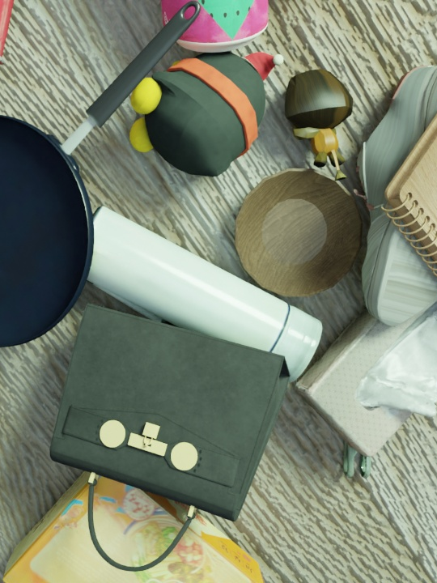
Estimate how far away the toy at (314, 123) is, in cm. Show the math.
Edges: (324, 69), (314, 165)
Real size across the line of sight: about 8.6 cm
Apparent size = sqrt((324 - 314)^2 + (165 - 69)^2) = 97 px
Focal length: about 740 px
Distance = focal length * real size / apparent size = 740 * 8.6 / 97 = 65.6 cm
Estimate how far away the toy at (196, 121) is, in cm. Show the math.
Edges: (131, 104), (265, 104)
Real size across the line of sight: about 11.5 cm
Apparent size = 265 - 131 = 134 px
Distance = focal length * real size / apparent size = 740 * 11.5 / 134 = 63.5 cm
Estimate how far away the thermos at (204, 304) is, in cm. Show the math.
Edges: (93, 242), (312, 358)
Real size across the line of sight: about 22.4 cm
Apparent size = sqrt((312 - 93)^2 + (358 - 242)^2) = 248 px
Distance = focal length * real size / apparent size = 740 * 22.4 / 248 = 66.8 cm
